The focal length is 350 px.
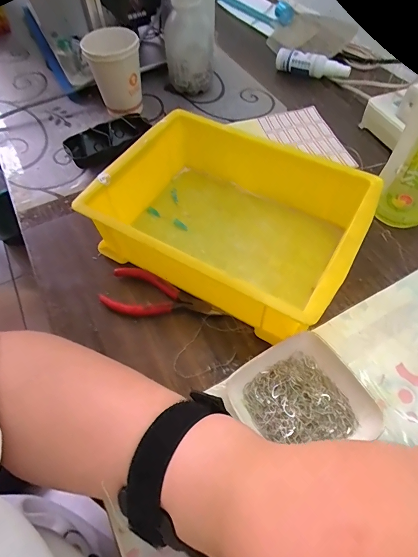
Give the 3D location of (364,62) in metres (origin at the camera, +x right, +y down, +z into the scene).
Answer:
(0.256, -0.356, 0.580)

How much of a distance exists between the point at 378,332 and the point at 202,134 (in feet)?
0.925

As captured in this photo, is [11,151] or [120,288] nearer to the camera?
[120,288]

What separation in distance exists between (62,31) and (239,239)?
47.4 cm

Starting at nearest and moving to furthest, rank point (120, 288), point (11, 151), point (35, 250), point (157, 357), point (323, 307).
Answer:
point (323, 307), point (157, 357), point (120, 288), point (35, 250), point (11, 151)

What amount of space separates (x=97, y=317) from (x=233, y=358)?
138mm

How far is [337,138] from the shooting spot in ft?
1.598

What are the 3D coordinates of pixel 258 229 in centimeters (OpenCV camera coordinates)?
(5.6, -5.6, 39.9)

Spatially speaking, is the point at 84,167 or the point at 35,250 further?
the point at 84,167

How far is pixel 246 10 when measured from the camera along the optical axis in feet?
2.252

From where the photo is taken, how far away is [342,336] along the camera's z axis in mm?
326

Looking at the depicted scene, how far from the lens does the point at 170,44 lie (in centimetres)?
50.5

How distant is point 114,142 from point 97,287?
0.217 m

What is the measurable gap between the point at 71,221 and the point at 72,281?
8.6 centimetres

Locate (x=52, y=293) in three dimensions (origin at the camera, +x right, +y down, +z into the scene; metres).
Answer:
(-0.166, 0.016, 0.372)

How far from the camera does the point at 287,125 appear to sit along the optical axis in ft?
1.654

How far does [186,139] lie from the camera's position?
406 mm

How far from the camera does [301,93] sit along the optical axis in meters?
0.547

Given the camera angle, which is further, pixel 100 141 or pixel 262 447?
pixel 100 141

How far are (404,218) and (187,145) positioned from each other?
25.4cm

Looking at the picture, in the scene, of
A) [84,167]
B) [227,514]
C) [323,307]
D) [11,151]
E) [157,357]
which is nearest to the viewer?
[227,514]

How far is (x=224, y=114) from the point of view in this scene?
54.1cm

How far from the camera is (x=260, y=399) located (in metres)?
0.288
